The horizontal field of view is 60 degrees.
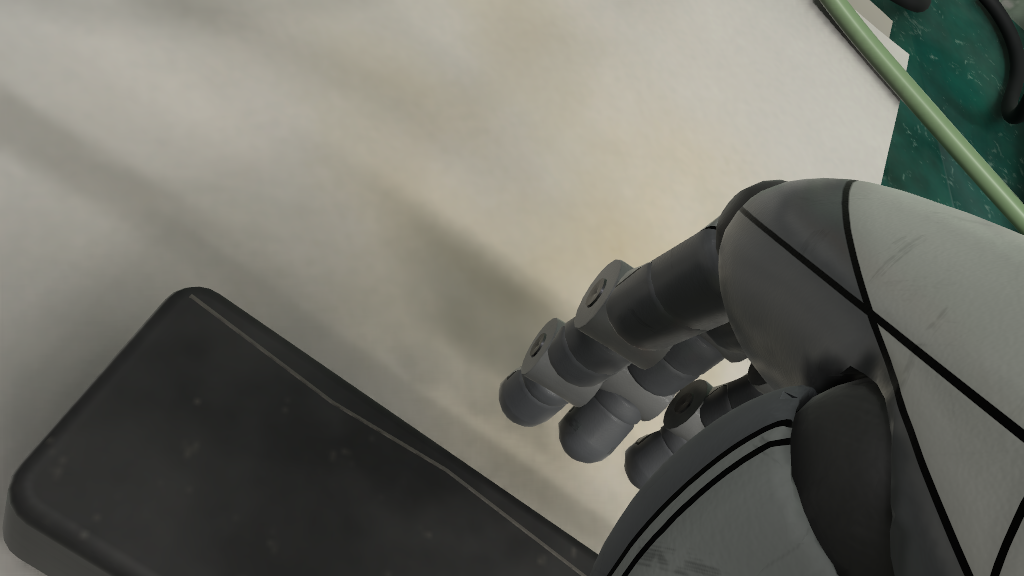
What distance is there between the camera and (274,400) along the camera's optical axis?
0.625 feet

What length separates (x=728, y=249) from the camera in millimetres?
125

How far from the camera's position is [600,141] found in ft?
1.105

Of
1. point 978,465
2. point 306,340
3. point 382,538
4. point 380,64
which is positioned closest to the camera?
point 978,465

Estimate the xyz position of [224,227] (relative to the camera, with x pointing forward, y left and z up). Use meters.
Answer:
(0.247, 0.079, 0.017)

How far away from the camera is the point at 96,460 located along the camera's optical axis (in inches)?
6.65

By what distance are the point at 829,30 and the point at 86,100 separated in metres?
0.360

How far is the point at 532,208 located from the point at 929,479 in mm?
240

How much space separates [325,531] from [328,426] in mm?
22

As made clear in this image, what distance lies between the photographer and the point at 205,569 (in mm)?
170

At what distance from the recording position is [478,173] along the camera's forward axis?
11.83 inches

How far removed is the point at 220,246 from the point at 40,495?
0.314 ft

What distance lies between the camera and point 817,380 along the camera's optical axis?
3.73 inches

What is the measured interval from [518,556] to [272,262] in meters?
0.107

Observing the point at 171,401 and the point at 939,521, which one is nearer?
the point at 939,521

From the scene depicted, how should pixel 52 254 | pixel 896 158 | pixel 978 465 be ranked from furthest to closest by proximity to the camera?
pixel 896 158 > pixel 52 254 > pixel 978 465

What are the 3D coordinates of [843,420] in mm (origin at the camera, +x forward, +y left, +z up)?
(83, -31, -12)

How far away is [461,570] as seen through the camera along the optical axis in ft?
0.638

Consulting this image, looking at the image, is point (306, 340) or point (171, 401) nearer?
point (171, 401)

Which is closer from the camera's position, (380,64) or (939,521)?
(939,521)

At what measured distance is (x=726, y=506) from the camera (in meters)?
0.085

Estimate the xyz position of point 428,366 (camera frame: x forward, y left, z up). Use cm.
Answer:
(25.9, 2.4, -2.3)

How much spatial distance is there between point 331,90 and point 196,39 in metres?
0.042
